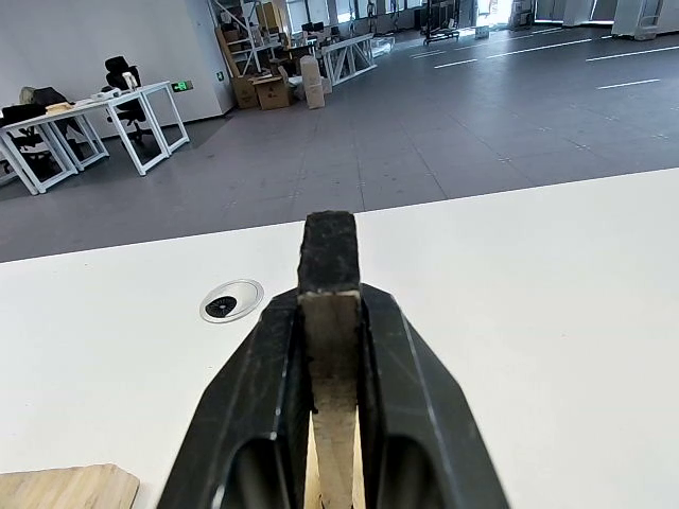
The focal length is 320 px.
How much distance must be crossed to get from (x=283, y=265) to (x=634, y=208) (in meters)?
0.339

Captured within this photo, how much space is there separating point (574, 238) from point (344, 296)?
304 mm

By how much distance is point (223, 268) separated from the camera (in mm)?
343

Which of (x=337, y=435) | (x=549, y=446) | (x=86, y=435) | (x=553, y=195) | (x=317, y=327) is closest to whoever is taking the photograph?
(x=317, y=327)

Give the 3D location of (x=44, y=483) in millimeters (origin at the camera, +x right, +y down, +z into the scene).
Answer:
(-149, 106, 161)

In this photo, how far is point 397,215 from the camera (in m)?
0.363

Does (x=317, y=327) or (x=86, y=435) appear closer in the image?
(x=317, y=327)

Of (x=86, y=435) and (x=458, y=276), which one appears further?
(x=458, y=276)

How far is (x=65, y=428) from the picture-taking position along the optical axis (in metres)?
0.218

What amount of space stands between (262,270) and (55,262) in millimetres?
306

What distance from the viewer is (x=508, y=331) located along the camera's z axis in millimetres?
221

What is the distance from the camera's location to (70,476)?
0.162 meters

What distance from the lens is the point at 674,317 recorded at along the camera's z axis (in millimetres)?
207

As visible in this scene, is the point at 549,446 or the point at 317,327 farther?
the point at 549,446

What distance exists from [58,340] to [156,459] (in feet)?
0.613

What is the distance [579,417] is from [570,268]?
0.130 meters

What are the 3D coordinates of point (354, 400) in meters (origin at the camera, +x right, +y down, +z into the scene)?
(0.005, 0.032, 0.083)

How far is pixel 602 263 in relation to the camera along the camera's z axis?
255 millimetres

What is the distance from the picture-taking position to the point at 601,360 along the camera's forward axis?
0.194 meters

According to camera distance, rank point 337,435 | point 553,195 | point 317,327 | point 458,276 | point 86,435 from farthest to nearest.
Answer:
1. point 553,195
2. point 458,276
3. point 86,435
4. point 337,435
5. point 317,327

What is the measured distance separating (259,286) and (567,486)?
0.836 ft

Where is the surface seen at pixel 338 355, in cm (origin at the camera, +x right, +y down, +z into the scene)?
(0.1, 1.9, 7.4)

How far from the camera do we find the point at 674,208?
11.47 inches
